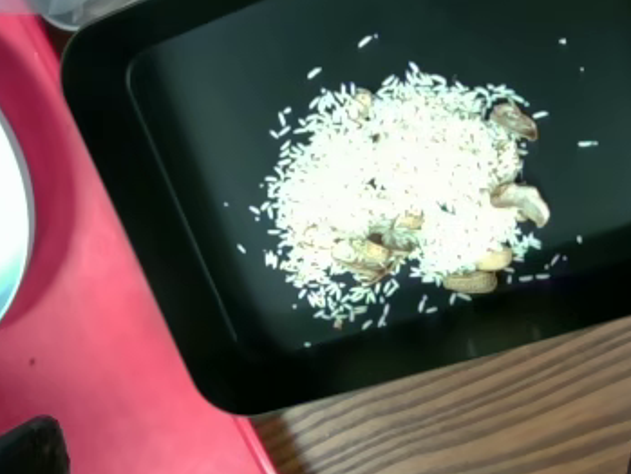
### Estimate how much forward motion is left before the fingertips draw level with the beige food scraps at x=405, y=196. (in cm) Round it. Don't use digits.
eighteen centimetres

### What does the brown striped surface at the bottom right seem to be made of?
Wood

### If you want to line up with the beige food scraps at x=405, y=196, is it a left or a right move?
right

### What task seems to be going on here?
Sorting or picking items from grains

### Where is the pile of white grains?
The pile of white grains is in the black tray.

